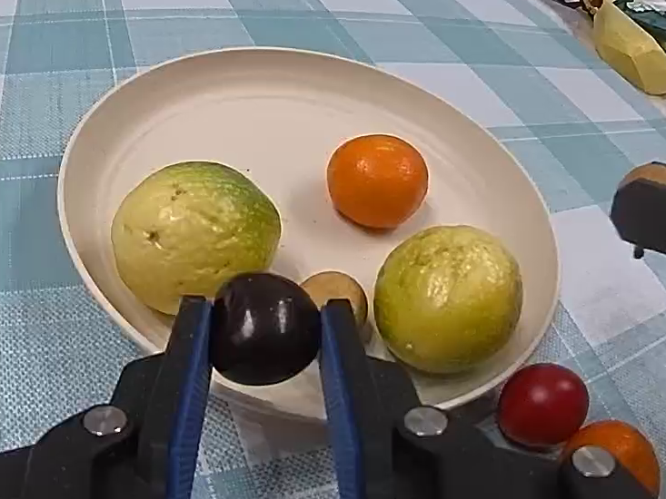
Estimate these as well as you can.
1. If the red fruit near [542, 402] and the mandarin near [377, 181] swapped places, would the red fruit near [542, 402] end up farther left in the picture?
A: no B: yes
B
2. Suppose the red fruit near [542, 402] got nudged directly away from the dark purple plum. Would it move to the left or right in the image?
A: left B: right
B
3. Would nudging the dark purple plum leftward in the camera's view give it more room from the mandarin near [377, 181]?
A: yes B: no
A
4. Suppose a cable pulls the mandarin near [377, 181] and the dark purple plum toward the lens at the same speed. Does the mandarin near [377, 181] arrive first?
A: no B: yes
A
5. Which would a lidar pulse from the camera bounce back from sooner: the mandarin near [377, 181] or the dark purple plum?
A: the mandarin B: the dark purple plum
B
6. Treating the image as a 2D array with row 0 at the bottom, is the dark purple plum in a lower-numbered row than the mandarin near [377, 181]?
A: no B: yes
B
